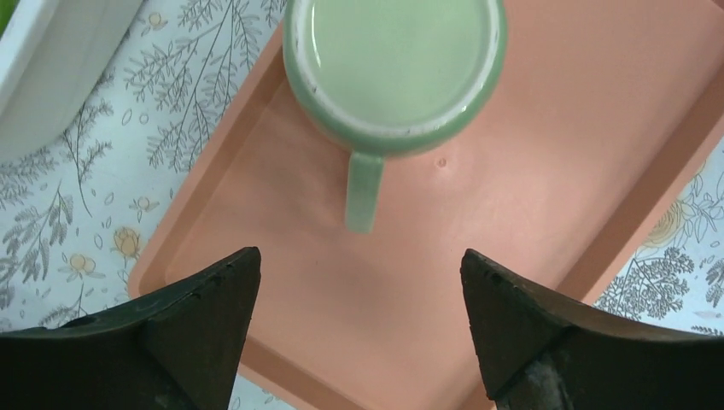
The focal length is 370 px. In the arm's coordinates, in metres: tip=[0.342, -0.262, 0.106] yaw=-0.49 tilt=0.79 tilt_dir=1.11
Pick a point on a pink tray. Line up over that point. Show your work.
Pink tray: pixel (546, 190)
Going straight down, the gripper lands at: (361, 237)
Gap right in the image ≈ 0.110 m
Gap up in the image ≈ 0.025 m
Image right, in the arm's axes = (cos(yaw), sin(yaw)) = (cos(-0.49), sin(-0.49)) = (0.882, -0.471)
Image up, in the arm's axes = (-sin(yaw), cos(yaw)) = (0.471, 0.882)
Move = gap right · image right + gap up · image up = 0.110 · (0.882, -0.471) + 0.025 · (0.471, 0.882) = (0.109, -0.030) m
Target = tip + move = (0.342, -0.262) + (0.109, -0.030) = (0.451, -0.292) m
Length of the move = √(0.109² + (-0.030)²) = 0.113 m
Already lined up (within 0.02 m)? 0.113 ≥ 0.02, so no
